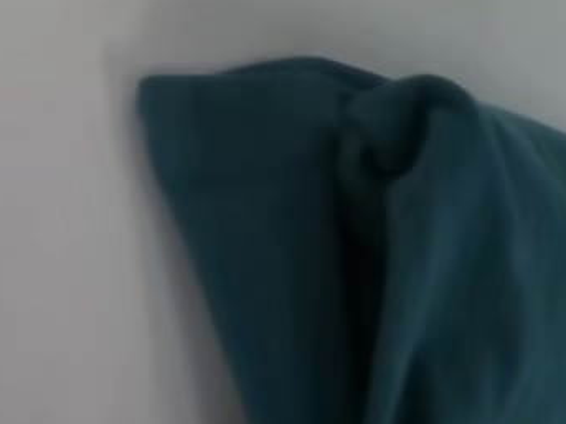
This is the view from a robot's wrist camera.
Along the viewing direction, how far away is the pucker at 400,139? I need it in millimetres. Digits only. 206
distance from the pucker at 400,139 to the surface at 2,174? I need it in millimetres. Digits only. 80
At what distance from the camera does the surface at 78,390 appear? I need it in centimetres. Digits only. 17.5
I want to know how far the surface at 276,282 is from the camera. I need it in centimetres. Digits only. 19.9
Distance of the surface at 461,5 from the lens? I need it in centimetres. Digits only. 27.0
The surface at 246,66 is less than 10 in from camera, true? Yes.
